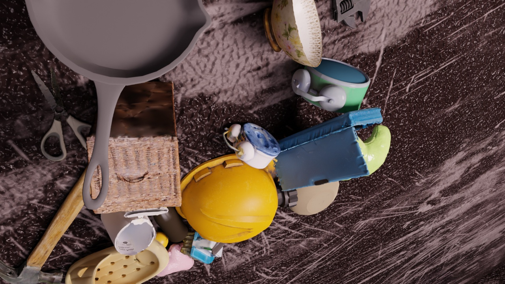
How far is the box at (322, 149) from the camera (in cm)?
69.3
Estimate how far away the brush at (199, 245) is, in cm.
84.2
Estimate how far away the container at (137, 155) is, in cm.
52.6
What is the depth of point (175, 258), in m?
0.821
